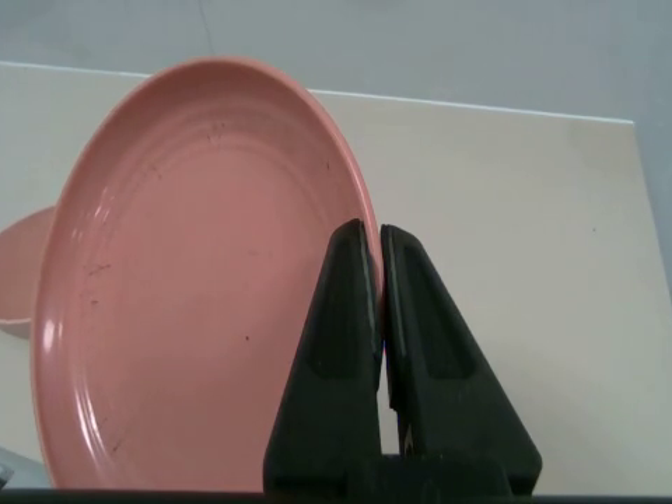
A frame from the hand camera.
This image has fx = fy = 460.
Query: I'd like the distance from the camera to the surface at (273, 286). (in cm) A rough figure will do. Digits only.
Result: 16
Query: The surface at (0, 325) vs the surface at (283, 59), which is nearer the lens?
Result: surface at (0, 325)
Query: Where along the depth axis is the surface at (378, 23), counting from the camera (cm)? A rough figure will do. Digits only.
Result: 61
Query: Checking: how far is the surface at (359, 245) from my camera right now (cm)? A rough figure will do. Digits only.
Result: 11
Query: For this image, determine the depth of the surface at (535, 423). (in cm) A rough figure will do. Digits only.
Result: 37
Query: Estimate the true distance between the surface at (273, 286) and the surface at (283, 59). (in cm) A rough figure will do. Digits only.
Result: 62
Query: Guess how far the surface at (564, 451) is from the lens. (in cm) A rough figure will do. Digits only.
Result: 35
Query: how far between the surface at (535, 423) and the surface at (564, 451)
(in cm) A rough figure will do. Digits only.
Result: 3
